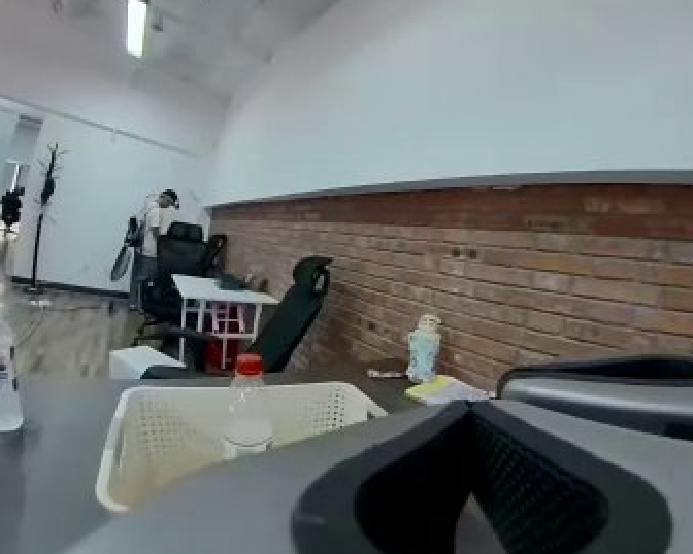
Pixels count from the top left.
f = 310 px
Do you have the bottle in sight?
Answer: Yes.
